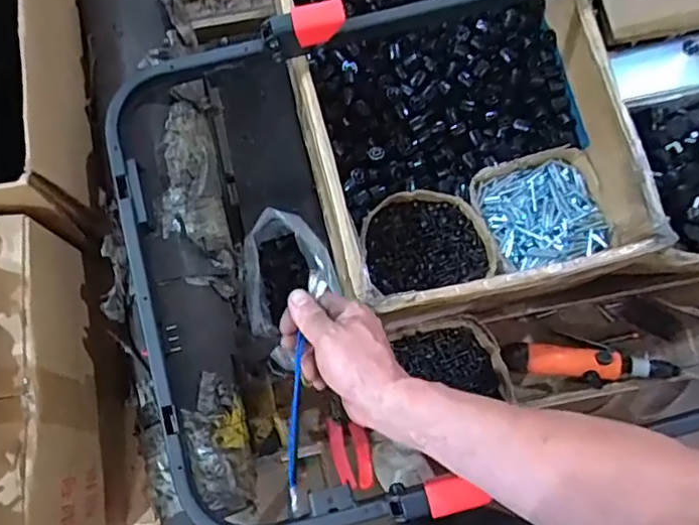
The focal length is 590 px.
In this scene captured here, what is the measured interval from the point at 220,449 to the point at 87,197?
1.004ft

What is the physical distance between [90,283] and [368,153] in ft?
1.248

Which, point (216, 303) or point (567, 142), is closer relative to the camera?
point (216, 303)

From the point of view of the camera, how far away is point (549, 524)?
0.453 metres

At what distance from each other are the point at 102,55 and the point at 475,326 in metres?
0.555

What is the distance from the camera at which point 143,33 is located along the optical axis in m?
0.669

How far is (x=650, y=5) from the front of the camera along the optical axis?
0.832 m

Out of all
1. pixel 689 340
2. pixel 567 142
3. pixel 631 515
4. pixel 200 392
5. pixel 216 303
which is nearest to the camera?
pixel 631 515

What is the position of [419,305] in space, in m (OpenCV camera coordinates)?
(0.072, 0.046, 0.634)

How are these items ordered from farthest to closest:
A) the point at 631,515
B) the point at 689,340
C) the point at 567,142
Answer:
the point at 689,340 → the point at 567,142 → the point at 631,515

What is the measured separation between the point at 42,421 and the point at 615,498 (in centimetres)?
47.2

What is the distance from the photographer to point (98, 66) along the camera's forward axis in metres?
0.670

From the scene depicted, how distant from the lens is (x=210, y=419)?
57.7cm

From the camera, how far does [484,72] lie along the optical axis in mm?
816

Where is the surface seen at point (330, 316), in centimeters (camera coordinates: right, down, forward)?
(-1.9, 5.1, 55.2)

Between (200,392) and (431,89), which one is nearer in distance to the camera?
(200,392)

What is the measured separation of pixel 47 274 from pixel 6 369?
0.102 m

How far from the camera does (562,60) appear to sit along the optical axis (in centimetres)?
79.8

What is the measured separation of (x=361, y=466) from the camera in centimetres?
73.6

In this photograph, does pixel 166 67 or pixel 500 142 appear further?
pixel 500 142

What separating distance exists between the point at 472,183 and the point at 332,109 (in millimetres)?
206

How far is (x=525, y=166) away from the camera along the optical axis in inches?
30.83

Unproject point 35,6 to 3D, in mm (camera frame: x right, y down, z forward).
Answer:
(-322, -261, 593)
